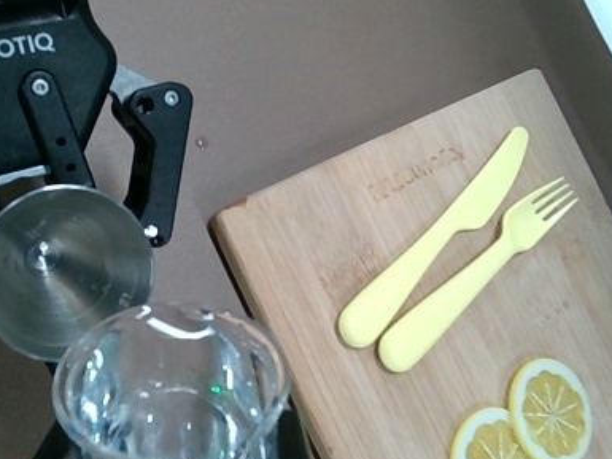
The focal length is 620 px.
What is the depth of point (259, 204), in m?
0.31
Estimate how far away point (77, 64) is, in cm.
18.3
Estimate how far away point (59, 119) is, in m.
0.18
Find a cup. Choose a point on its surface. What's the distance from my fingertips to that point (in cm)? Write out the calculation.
Where the fingertips would meet: pixel (184, 442), depth ~ 16.4 cm
Cup: pixel (169, 394), depth ~ 14.9 cm
Ahead = object depth - fingertip depth = 14.9 - 16.4 = -1.5 cm
Right of the fingertips ~ -0.3 cm
Down from the fingertips ~ -1.7 cm
Straight-line distance = sqrt(ahead**2 + right**2 + down**2) = sqrt((-1.5)**2 + (-0.3)**2 + (-1.7)**2) = 2.3 cm
